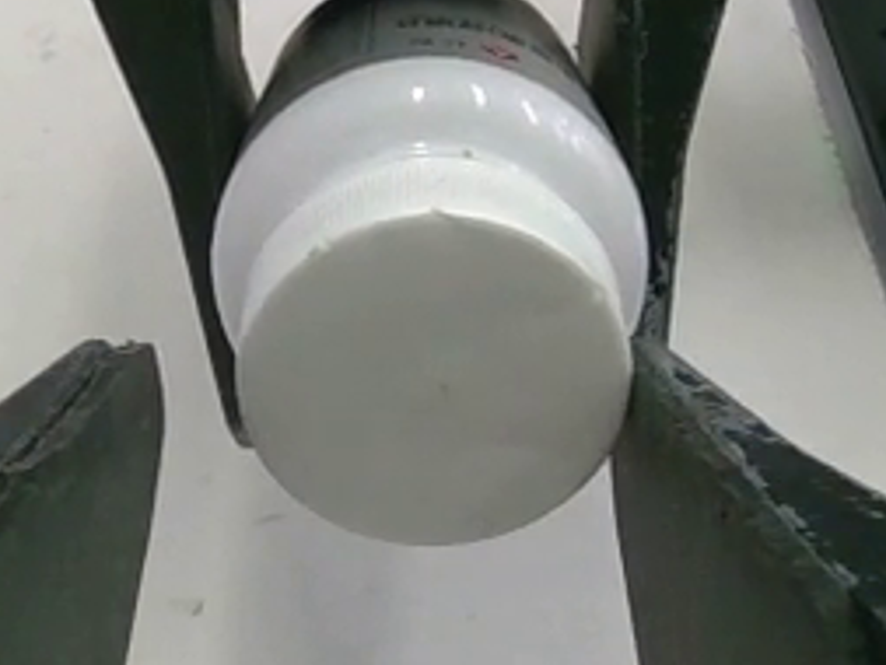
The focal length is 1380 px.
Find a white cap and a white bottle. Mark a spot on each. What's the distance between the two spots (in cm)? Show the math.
White cap: pixel (432, 355), depth ≈ 13.3 cm
White bottle: pixel (432, 229), depth ≈ 12.8 cm
Difference across the image ≈ 1.2 cm
Depth difference = 13.3 - 12.8 = 0.5 cm
Straight-line distance = √(difference across the image² + depth difference²) = √(1.2² + 0.5²) = 1.3 cm
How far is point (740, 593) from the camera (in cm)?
9.4
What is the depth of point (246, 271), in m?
0.152
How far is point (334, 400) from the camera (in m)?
0.136
